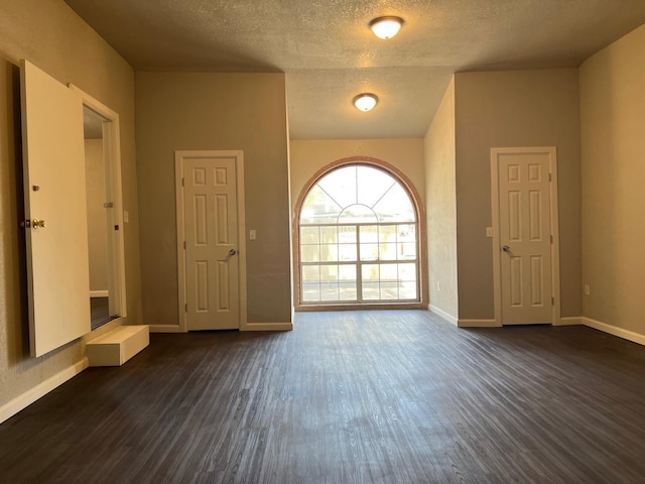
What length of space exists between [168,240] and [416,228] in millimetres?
3706

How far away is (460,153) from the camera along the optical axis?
5012 mm

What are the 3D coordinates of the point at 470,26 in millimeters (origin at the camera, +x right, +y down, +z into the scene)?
(1377, -2007, 3996)

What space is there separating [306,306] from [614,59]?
189 inches

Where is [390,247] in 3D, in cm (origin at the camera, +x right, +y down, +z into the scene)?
(108, 9, 677)

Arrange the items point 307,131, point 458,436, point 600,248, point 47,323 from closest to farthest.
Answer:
point 458,436
point 47,323
point 600,248
point 307,131

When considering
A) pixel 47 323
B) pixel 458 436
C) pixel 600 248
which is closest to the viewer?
pixel 458 436

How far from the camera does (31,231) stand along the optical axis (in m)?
2.77

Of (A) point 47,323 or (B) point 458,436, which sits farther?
(A) point 47,323

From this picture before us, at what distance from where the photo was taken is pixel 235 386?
9.98ft

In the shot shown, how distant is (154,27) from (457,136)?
3.38 m

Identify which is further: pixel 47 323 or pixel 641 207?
pixel 641 207

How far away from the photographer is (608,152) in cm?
451

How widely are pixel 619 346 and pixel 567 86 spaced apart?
296cm

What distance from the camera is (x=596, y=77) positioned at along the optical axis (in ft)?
15.3

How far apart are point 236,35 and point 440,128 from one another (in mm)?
2869

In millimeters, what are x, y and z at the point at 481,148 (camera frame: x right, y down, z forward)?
(1853, -1088, 5000)

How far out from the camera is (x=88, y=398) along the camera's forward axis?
2857 millimetres

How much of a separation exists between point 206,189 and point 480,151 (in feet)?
10.6

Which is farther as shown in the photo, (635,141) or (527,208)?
(527,208)

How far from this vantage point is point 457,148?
5020 millimetres

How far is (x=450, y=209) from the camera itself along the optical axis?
17.2ft

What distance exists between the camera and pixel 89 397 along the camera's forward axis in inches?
113
